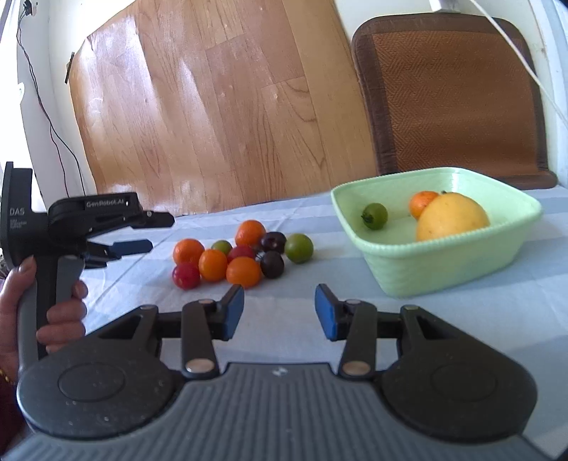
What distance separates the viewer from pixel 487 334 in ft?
0.387

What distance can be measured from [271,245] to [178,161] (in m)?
0.389

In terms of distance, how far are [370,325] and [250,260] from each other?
0.172 m

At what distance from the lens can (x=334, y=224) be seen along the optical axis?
333 millimetres

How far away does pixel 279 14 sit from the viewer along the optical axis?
1.188ft

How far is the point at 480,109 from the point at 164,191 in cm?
69.1

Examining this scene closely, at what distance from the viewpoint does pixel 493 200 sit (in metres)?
0.197

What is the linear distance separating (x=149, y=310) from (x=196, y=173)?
0.511 meters

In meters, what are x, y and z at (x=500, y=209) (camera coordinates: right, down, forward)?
(0.212, -0.018, 0.186)

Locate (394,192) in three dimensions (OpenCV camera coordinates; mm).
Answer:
(137, -42, 288)

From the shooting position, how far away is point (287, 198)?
52.0cm

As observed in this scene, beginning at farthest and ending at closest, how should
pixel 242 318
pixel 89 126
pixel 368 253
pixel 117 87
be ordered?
pixel 89 126 → pixel 117 87 → pixel 242 318 → pixel 368 253

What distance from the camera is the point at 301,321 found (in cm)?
18.5

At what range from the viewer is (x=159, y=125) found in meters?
0.529

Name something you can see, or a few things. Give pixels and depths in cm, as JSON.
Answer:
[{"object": "green fruit", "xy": [375, 215], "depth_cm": 26.8}, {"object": "large yellow fruit", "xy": [453, 216], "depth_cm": 15.5}, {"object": "pale green basket", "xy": [440, 255], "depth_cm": 14.3}, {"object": "brown chair", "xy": [451, 103], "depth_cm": 33.9}]

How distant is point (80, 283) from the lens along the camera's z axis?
0.622 ft

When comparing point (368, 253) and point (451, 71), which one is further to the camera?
point (451, 71)

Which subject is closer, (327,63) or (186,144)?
(327,63)
